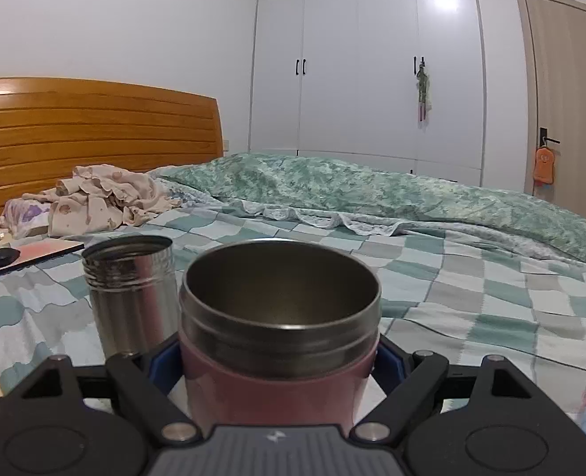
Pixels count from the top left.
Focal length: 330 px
Question: How far back from the lens is the pink cup at (272, 385)?
Answer: Around 0.087 m

Question: Quick one: depth of the pink book at (20, 261)?
Answer: Around 0.510 m

Question: Please estimate how far the wooden headboard at (78, 146) lies from the pink book at (20, 261).
Answer: Around 0.947 m

Question: Tell me: the wooden headboard at (78, 146) or the surface at (120, 203), which is nearer the camera?
Answer: The surface at (120, 203)

Question: How far is the surface at (389, 110) located from the pink cup at (272, 385)?
Answer: Around 2.231 m

